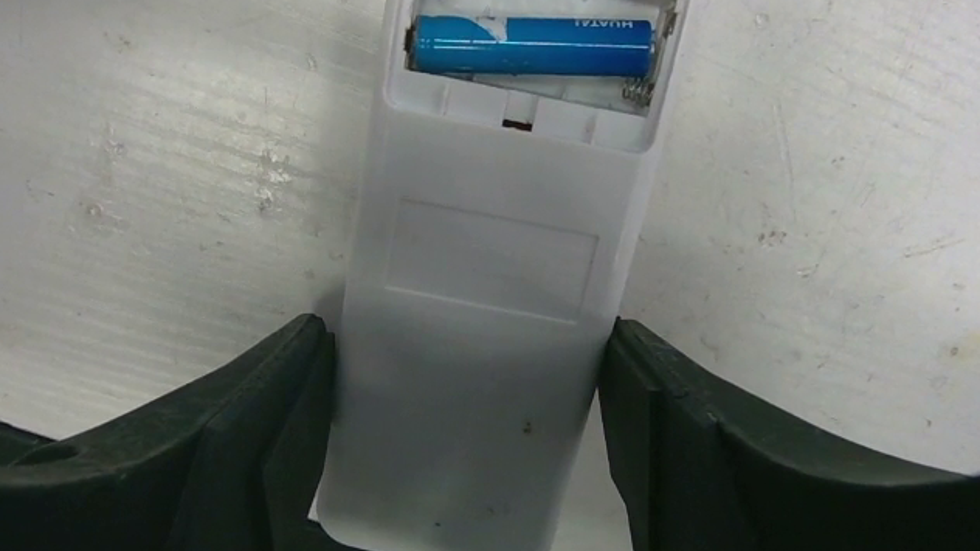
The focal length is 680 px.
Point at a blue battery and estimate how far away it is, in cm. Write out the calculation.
Position in the image: (518, 44)
Edges: (411, 43), (653, 48)
Span in pixels = √((653 - 411)² + (48 - 43)²) = 242 px
True span ≈ 4.3 cm
Depth = focal length · true span / span in pixels = 680 · 4.3 / 242 = 12.1 cm
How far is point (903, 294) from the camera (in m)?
0.151
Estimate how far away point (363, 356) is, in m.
0.134
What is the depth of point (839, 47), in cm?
13.5
